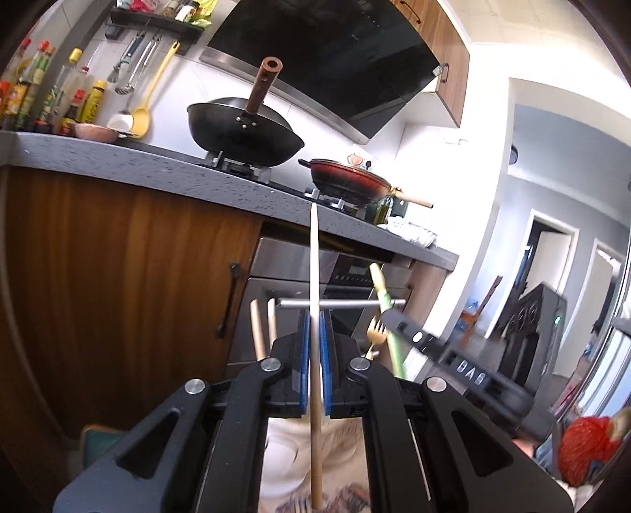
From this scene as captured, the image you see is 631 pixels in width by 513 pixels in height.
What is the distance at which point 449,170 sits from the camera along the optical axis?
1110mm

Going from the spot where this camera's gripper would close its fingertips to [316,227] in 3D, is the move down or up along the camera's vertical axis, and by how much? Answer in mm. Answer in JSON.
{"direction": "up", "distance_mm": 57}

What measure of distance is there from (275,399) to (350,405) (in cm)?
2.4

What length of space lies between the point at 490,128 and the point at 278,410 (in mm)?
1488

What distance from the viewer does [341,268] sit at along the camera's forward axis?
1.878 feet

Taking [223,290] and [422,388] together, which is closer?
[422,388]

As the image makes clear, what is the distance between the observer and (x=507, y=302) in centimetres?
279.0

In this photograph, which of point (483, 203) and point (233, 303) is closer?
point (233, 303)

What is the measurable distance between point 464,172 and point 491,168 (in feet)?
0.535

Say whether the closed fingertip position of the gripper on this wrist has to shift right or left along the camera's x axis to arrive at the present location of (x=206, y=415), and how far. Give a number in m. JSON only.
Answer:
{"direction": "left", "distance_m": 0.033}

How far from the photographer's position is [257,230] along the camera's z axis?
404mm

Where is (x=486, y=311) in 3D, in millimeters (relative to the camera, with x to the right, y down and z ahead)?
(2596, 781, 2872)

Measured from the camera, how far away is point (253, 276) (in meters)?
0.437

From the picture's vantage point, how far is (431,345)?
0.154 meters

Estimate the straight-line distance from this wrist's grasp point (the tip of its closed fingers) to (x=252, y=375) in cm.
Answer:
6.1

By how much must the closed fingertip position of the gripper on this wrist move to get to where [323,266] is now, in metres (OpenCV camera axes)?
(0.025, -0.018, 0.402)

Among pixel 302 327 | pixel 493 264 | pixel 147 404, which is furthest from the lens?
pixel 493 264

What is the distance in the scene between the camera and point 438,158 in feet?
3.822

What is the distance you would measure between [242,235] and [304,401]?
0.353 m

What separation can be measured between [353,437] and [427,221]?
48.02 inches

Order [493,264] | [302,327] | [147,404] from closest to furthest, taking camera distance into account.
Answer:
[302,327]
[147,404]
[493,264]

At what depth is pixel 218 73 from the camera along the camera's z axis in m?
0.660

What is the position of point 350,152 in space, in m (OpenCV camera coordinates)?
(0.198, -0.556, 1.168)

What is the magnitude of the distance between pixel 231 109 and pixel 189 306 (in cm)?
42.1

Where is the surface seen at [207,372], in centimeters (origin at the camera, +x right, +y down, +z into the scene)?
(-22.2, 24.0, 44.2)

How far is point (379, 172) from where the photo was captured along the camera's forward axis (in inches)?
52.91

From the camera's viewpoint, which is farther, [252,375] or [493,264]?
[493,264]
